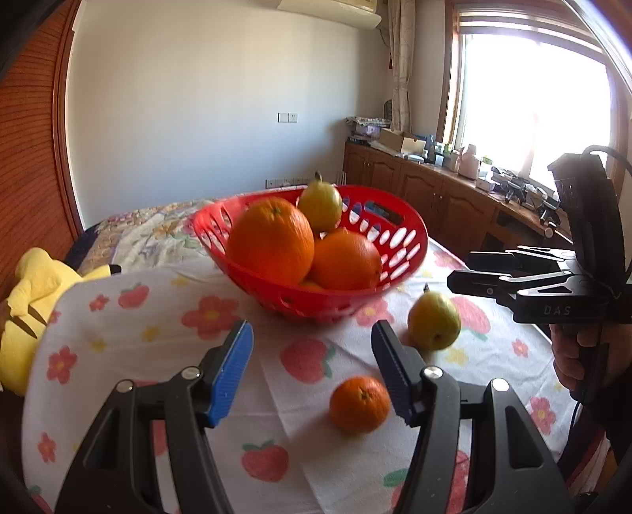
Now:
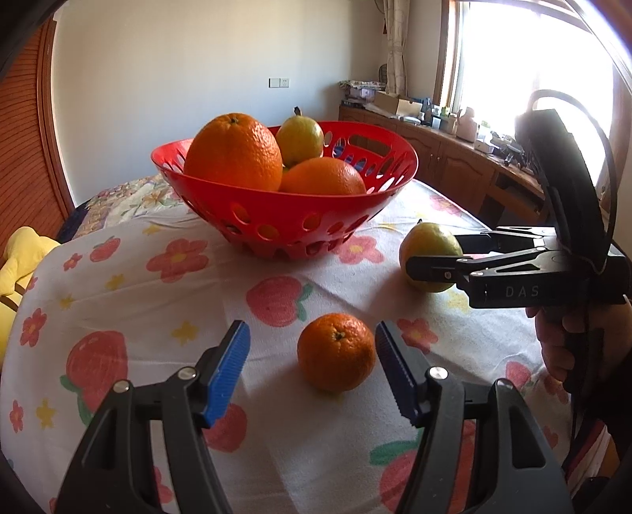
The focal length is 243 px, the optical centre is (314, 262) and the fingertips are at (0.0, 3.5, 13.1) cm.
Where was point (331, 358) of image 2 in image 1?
[359, 412]
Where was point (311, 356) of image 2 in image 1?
[341, 410]
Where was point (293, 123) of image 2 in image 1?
[315, 191]
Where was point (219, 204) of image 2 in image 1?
[265, 290]
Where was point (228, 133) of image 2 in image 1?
[272, 225]
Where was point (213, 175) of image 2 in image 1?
[258, 262]
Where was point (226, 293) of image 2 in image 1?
[262, 354]
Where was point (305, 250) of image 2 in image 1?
[331, 319]
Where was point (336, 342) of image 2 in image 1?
[362, 401]
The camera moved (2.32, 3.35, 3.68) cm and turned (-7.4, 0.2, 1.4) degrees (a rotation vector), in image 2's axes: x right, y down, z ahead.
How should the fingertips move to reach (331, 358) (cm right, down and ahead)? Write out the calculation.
Same point in image 1: (359, 412)
Lens distortion: too large to triangulate
Estimated depth ≈ 11.5 cm
Right of the camera ≈ 0.9 cm
Down from the camera ≈ 4.8 cm
Offset = (right, down, depth) − fingertips = (0.9, 4.8, 11.5) − (0.0, 3.5, 13.1) = (0.9, 1.3, -1.6) cm
Would closing now pinch that exact spot? yes
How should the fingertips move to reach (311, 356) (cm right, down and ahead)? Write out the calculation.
Same point in image 1: (341, 410)
Lens distortion: too large to triangulate
Estimated depth ≈ 12.0 cm
Right of the camera ≈ -0.2 cm
Down from the camera ≈ 4.9 cm
Offset = (right, down, depth) − fingertips = (-0.2, 4.9, 12.0) − (0.0, 3.5, 13.1) = (-0.2, 1.4, -1.1) cm
Would closing now pinch that exact spot? maybe
